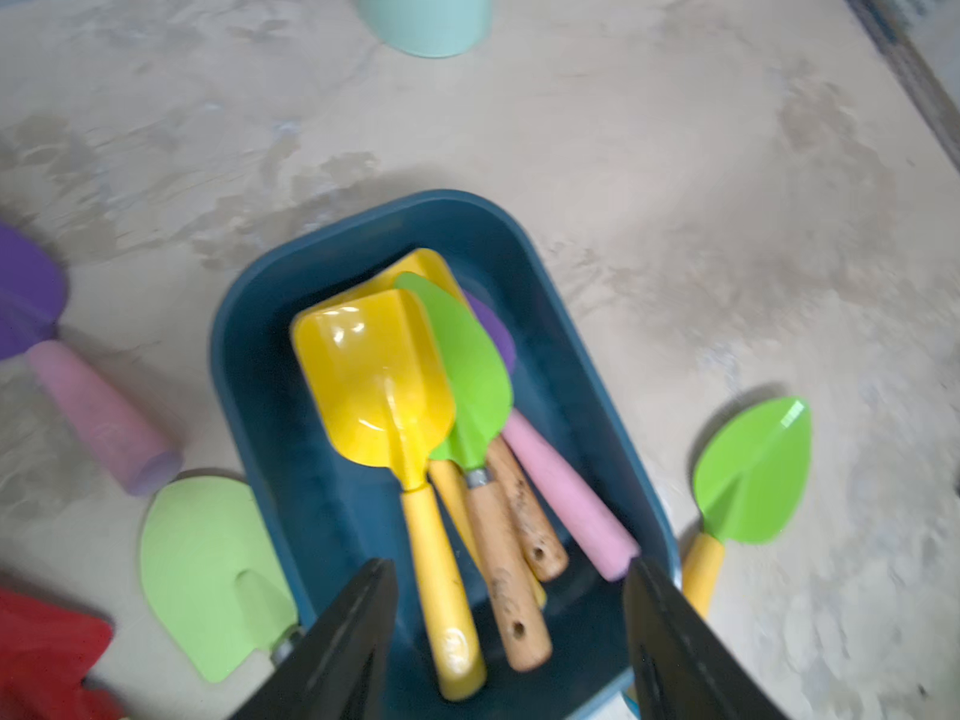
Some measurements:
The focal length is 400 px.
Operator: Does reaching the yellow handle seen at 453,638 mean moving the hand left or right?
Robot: left
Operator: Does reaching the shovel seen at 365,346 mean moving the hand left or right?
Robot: left
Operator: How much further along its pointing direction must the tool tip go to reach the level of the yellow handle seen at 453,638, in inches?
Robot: around 2.3 inches
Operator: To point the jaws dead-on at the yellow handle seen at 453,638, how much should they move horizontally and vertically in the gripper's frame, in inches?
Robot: 1.2 inches to the left / 5.0 inches down
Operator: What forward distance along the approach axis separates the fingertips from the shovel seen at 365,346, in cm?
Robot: around 12.3 centimeters
